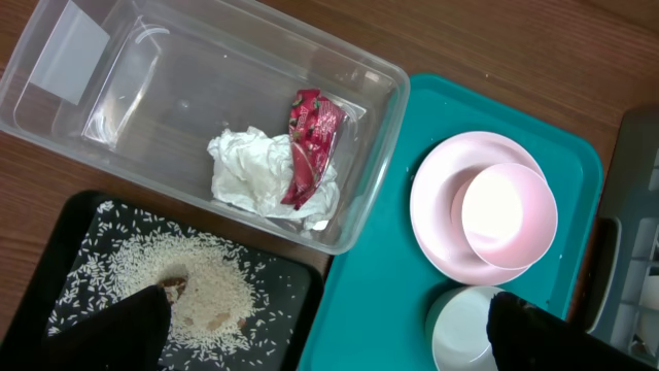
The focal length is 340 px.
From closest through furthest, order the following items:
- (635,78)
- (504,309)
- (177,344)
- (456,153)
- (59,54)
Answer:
(504,309), (59,54), (177,344), (456,153), (635,78)

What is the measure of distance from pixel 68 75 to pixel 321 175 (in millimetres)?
264

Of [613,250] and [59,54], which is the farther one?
[613,250]

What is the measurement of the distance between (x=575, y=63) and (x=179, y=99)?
525 millimetres

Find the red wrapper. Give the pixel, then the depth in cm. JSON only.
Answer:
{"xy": [308, 145], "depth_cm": 35.1}

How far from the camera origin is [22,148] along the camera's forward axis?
1.166 feet

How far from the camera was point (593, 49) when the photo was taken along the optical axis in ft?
1.540

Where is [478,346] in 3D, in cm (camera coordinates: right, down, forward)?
(17.9, 19.4, 40.3)

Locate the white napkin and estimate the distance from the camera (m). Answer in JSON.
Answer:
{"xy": [247, 171], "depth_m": 0.339}

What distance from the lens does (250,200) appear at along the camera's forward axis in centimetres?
33.4

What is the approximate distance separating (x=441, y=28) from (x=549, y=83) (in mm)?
170

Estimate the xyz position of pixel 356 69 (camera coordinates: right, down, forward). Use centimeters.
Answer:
(2.6, -11.8, 33.7)

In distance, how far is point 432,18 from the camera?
43.5 cm

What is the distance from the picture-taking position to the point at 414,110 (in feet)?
1.382

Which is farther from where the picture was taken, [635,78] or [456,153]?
[635,78]

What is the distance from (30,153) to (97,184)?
7.6 centimetres

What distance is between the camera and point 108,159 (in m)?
0.357

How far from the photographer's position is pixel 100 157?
35.4cm

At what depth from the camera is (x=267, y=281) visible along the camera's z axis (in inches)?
14.95
